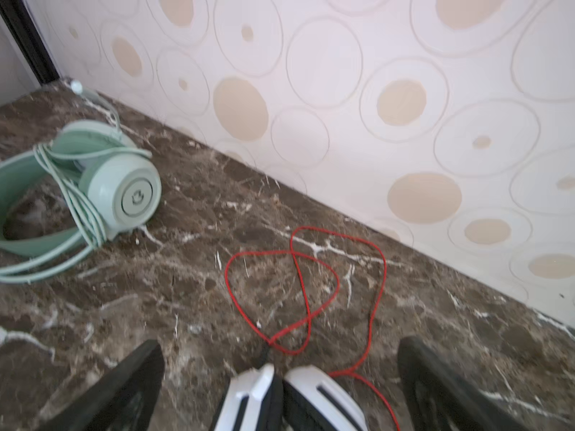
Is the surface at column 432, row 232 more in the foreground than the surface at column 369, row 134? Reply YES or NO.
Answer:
NO
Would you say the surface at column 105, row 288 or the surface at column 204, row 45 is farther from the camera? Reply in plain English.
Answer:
Probably the surface at column 204, row 45.
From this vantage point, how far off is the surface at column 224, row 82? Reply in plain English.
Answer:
It's 0.386 m away.
